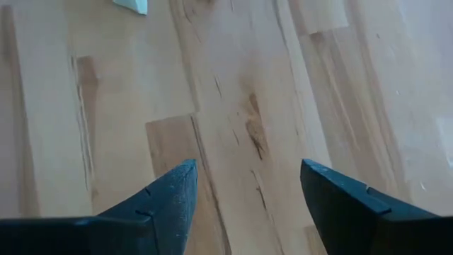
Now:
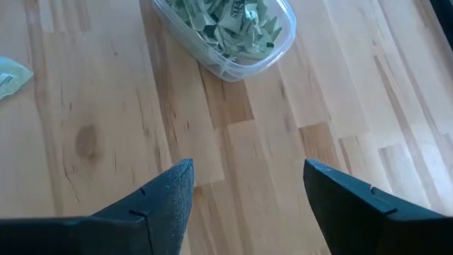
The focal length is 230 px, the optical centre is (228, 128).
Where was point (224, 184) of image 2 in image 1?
[349, 32]
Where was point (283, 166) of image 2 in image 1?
[422, 14]
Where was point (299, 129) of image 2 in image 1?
out of view
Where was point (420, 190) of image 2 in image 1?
out of view
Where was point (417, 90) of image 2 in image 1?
out of view
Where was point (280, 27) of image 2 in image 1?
out of view
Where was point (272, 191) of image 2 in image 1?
[407, 42]
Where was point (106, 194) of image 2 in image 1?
[225, 37]
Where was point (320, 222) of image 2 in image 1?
on the gripper
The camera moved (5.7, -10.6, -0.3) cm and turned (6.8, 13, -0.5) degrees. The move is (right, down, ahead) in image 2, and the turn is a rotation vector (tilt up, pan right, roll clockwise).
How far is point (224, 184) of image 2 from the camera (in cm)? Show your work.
Same point in image 1: (349, 32)
Lens distortion: small
Without the rotation = (349, 32) rotated by (-6.8, -13, 0.5) degrees = (286, 70)
Disparity in y = 70 - 184 = -114 px
Pixels from centre = 70 - 128 = -58 px
Depth = (focal length * move down - pixels from centre * move ahead) / disparity = (230 * (-10.6) - (-58) * (-0.3)) / (-114) = (-2438 - 17.4) / (-114) = -2455.4 / (-114) = 21.5 cm
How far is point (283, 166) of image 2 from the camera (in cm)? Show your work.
Same point in image 1: (422, 14)
Lens distortion: small
Without the rotation = (422, 14) rotated by (-6.8, -13, 0.5) degrees = (341, 60)
Disparity in y = 60 - 166 = -106 px
Pixels from centre = 60 - 128 = -68 px
Depth = (focal length * move down - pixels from centre * move ahead) / disparity = (230 * (-10.6) - (-68) * (-0.3)) / (-106) = (-2438 - 20.4) / (-106) = -2458.4 / (-106) = 23.2 cm
